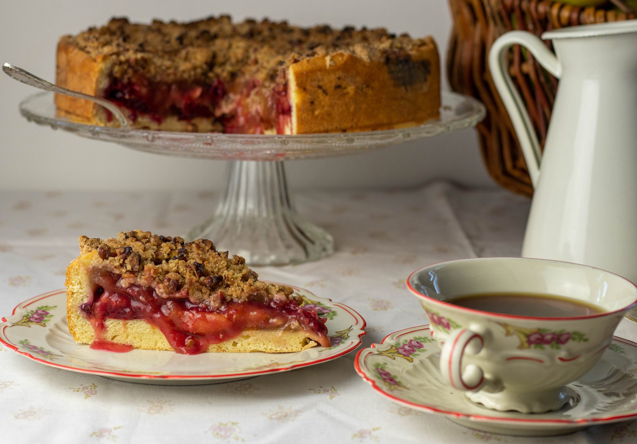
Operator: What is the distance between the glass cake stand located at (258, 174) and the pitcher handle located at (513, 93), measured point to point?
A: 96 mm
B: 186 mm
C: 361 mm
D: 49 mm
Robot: B
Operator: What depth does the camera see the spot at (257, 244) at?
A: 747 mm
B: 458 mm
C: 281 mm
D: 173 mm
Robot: A
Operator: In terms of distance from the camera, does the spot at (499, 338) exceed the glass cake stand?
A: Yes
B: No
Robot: B
